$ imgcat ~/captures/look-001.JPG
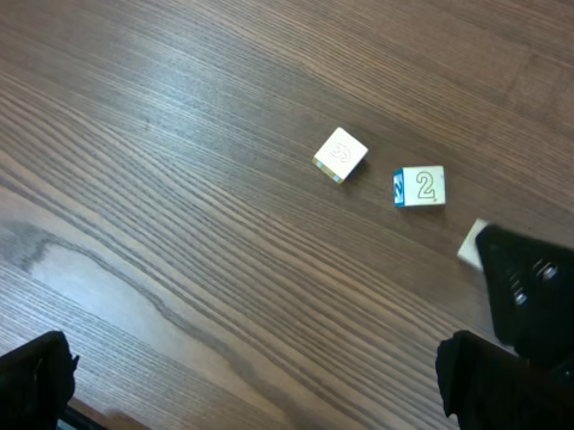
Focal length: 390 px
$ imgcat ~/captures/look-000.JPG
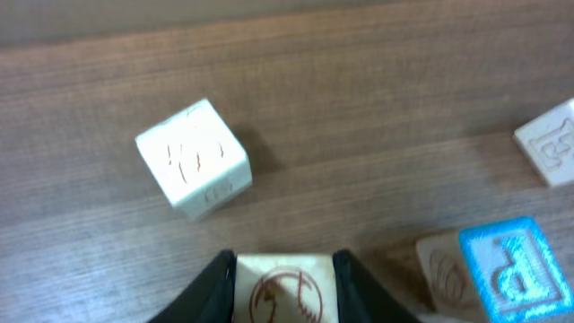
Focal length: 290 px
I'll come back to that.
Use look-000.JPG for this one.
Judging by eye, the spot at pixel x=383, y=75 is 16 centimeters from the camera.
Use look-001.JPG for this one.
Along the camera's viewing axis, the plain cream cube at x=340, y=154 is 30 centimeters out.
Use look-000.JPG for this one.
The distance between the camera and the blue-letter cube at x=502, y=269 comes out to 9 centimeters.
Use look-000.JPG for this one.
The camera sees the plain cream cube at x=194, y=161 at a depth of 10 centimeters.
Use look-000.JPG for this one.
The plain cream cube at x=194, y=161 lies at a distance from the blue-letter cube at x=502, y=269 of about 11 centimeters.
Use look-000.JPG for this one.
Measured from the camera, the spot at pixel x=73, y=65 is 16 centimeters away.
